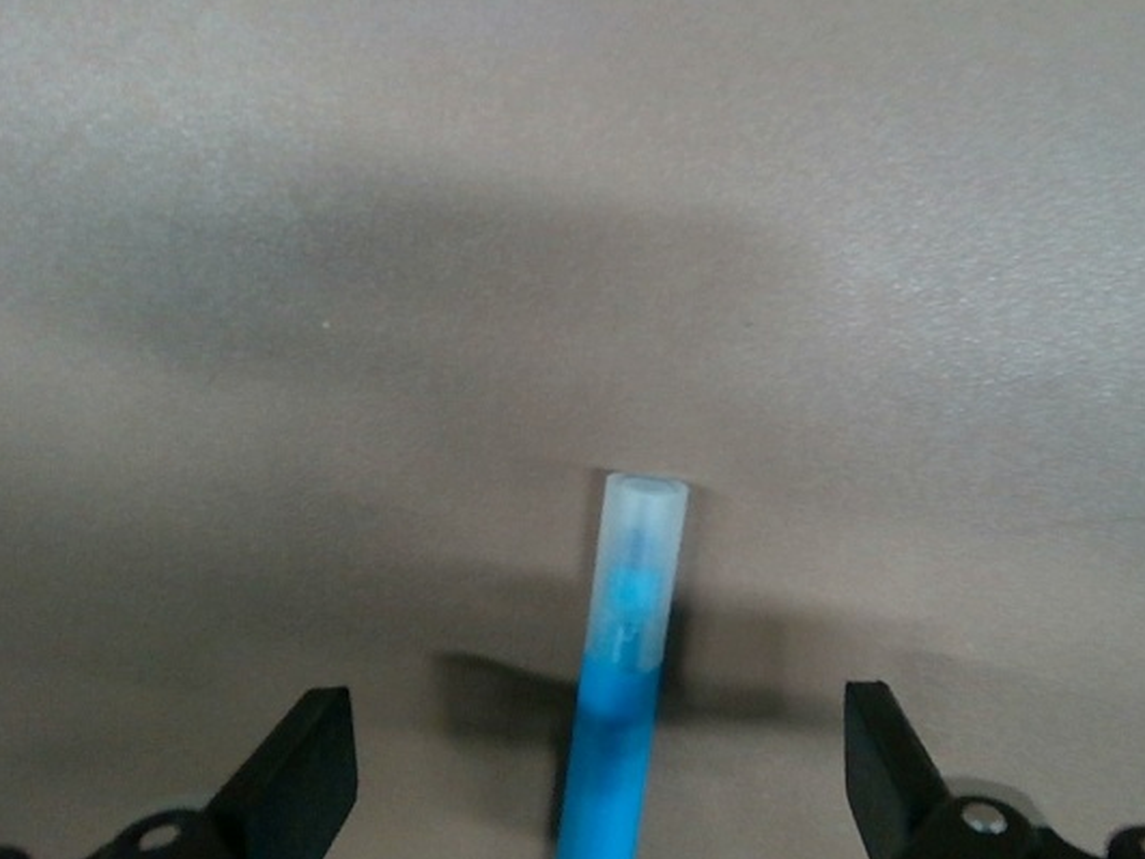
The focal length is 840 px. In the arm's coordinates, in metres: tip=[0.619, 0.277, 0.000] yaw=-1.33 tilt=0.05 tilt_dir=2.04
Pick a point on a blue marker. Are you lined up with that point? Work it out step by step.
Blue marker: at (642, 509)
Where the gripper would land: (600, 698)
Offset right in the image: about 0.009 m
Offset up in the image: about 0.040 m
Image right, in the arm's axes = (cos(yaw), sin(yaw)) = (cos(-1.33), sin(-1.33)) = (0.238, -0.971)
Image up, in the arm's axes = (-sin(yaw), cos(yaw)) = (0.971, 0.238)
Move = offset right * image right + offset up * image up = 0.009 * (0.238, -0.971) + 0.040 * (0.971, 0.238) = (0.041, 0.001) m
Goal = tip + move = (0.619, 0.277) + (0.041, 0.001) = (0.660, 0.278) m
Length of the move = sqrt(0.041^2 + 0.001^2) = 0.041 m
Lined up (within 0.02 m)? 0.041 >= 0.02, so no
